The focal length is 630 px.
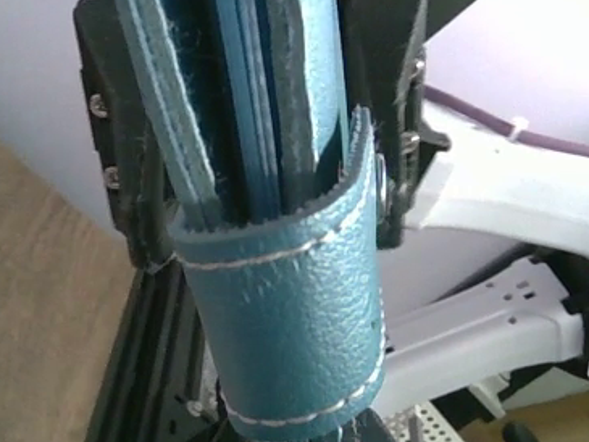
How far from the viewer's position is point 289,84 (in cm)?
6.2

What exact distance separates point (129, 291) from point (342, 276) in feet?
1.977

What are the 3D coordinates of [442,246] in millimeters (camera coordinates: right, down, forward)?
(179, 30, 761)

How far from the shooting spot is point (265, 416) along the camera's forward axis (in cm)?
7.1

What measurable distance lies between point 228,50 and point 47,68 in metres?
0.650

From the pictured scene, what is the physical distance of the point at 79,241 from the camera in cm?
62.7

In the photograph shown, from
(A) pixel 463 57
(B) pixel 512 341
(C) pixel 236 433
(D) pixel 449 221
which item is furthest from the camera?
(A) pixel 463 57

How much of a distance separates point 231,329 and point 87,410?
47.0 centimetres

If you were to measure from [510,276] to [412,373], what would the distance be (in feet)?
0.325

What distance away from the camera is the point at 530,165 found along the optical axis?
0.336m

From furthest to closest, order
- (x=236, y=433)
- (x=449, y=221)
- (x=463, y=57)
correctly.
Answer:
(x=463, y=57) > (x=449, y=221) > (x=236, y=433)

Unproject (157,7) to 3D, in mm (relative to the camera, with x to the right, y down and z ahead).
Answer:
(-12, -19, 57)

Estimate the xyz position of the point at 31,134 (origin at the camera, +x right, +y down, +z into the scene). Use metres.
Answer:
(-0.283, -0.093, 0.678)

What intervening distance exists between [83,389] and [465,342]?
299mm

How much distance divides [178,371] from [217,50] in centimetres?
58.2

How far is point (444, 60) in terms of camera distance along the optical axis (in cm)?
60.7

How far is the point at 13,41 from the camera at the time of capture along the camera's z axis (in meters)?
0.633

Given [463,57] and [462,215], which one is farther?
[463,57]

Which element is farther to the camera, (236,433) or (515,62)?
(515,62)

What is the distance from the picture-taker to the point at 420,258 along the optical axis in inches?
30.25

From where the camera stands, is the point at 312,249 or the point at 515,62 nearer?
the point at 312,249

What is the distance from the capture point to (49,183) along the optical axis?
2.125 feet

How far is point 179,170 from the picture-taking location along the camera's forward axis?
65 millimetres
